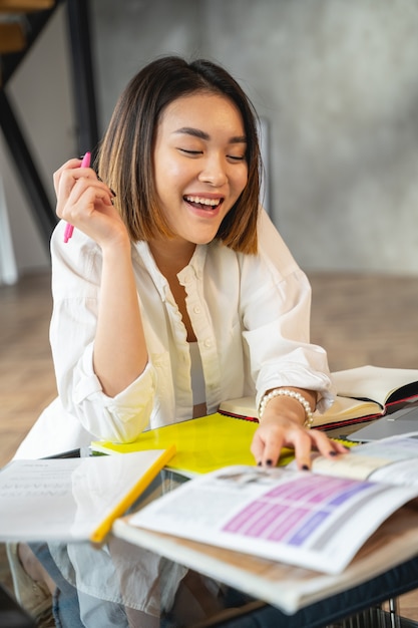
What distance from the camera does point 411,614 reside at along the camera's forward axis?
65.7 inches

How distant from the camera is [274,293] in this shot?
147cm

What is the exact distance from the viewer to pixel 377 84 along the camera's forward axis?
7062 mm

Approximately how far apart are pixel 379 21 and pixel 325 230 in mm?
1807

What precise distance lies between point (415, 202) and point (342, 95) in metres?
1.16

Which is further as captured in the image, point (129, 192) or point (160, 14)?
point (160, 14)

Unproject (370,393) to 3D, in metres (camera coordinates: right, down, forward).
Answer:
(0.25, 0.12, 1.30)

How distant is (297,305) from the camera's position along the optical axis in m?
1.46

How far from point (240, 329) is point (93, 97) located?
4796mm

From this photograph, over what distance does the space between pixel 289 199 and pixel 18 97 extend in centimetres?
287

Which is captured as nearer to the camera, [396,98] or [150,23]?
[396,98]

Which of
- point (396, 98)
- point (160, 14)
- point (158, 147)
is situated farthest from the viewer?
point (160, 14)

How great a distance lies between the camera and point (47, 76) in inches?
341

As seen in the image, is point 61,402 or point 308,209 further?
point 308,209

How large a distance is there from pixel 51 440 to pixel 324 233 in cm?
643

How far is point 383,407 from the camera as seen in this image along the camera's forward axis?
1.25m

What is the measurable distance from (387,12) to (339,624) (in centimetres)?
625

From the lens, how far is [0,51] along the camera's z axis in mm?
6477

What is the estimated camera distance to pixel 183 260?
151 centimetres

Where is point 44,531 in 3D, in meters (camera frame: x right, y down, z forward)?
(-0.16, 0.21, 0.83)

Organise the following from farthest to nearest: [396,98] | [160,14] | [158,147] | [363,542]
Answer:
[160,14] → [396,98] → [158,147] → [363,542]

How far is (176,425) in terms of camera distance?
1200 millimetres

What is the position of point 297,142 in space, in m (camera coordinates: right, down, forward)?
(0.80, -1.55, 7.77)
